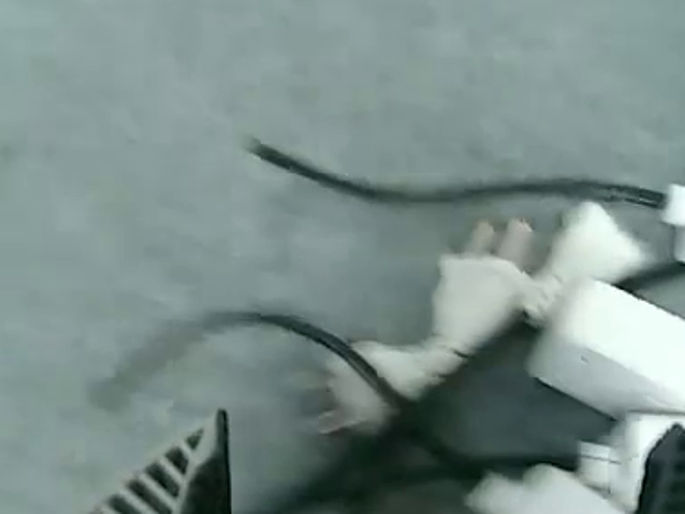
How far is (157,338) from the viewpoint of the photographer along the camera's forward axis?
24.0cm

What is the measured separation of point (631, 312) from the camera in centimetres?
21.8

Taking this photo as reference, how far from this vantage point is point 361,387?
0.765 ft

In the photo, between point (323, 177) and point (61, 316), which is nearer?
point (61, 316)

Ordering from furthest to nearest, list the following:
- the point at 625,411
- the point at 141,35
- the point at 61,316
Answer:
the point at 141,35 > the point at 61,316 > the point at 625,411

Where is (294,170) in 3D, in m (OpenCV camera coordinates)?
(-0.016, -0.028, 0.269)

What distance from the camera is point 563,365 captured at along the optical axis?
22.5 centimetres

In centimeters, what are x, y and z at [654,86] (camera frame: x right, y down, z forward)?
(10.6, -5.8, 28.6)

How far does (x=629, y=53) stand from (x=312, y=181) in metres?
0.12

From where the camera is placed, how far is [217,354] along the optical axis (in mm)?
238

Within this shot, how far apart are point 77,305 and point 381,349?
92 millimetres

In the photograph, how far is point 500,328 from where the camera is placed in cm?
24.1

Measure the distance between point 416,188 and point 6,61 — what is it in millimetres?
153

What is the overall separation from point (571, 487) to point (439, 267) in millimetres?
81

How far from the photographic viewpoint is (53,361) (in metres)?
0.24

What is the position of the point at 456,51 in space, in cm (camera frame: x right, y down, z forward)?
(4.0, -7.2, 29.4)

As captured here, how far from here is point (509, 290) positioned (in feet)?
0.80

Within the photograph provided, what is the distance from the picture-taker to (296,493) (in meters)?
0.22

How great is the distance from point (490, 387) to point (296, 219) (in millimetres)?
80

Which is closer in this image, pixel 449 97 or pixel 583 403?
pixel 583 403

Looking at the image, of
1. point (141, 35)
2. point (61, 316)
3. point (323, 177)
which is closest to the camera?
point (61, 316)

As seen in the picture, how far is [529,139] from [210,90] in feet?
0.36

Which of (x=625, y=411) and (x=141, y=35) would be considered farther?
(x=141, y=35)
